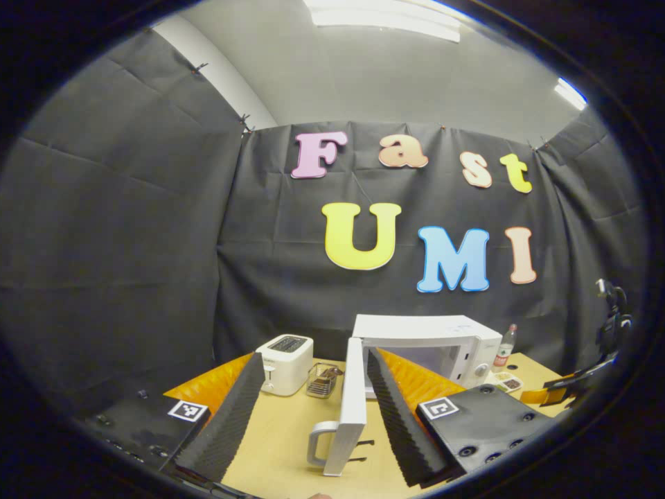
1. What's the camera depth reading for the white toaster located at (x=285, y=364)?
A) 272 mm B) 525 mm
B
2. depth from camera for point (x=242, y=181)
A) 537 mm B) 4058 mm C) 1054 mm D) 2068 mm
C
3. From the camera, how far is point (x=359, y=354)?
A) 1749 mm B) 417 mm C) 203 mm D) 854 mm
B
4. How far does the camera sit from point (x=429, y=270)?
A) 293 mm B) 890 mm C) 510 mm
B
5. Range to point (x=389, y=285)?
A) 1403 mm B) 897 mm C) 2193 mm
B
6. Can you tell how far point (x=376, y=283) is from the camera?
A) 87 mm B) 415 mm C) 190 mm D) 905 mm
D
